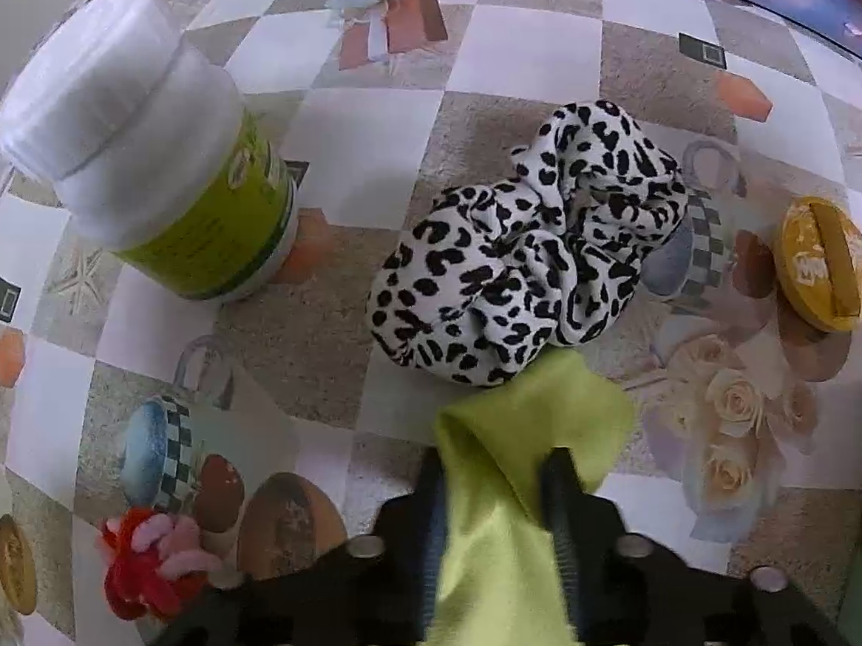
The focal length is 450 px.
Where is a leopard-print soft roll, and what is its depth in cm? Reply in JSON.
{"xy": [525, 263], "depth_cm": 11.1}
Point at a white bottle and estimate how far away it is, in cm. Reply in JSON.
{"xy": [147, 143], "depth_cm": 6.9}
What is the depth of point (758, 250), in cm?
14.7
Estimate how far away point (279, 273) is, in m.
0.145
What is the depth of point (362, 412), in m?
0.134
